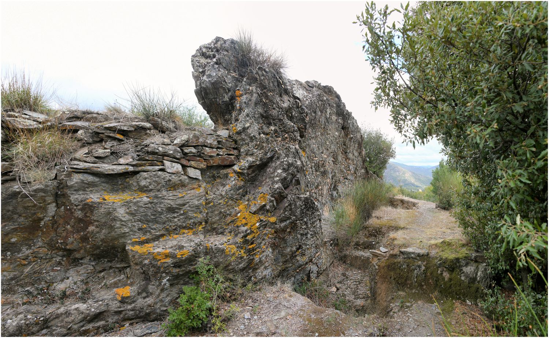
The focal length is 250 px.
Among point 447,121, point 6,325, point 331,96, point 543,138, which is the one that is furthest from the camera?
point 331,96

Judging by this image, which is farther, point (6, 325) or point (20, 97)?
point (20, 97)

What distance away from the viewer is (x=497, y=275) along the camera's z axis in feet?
12.7

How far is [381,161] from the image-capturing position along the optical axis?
1265 centimetres

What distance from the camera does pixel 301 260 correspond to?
5.18 meters

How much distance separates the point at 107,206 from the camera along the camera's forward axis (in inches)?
148

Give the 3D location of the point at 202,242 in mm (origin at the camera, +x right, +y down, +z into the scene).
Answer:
(-1154, 1183, 4051)

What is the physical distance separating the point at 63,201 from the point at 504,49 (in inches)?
215

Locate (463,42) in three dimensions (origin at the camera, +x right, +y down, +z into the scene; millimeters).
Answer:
(1768, -1179, 2361)

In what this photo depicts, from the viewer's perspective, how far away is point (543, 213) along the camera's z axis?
2.52 metres

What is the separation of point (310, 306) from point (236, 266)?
4.38 feet

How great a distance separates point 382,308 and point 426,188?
43.0 feet

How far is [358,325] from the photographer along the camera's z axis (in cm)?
374

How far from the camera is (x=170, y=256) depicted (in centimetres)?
376

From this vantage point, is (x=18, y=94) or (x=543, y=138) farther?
(x=18, y=94)

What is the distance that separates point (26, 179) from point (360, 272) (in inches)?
255

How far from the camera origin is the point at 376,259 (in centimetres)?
539

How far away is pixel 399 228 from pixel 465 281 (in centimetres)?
273

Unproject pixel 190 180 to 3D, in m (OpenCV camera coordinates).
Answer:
(-1.49, 0.21, 4.47)

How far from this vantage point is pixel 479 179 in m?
3.53

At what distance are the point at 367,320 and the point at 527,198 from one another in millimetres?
3045

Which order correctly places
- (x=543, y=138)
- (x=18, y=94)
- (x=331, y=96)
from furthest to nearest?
1. (x=331, y=96)
2. (x=18, y=94)
3. (x=543, y=138)

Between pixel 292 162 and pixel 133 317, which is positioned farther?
pixel 292 162
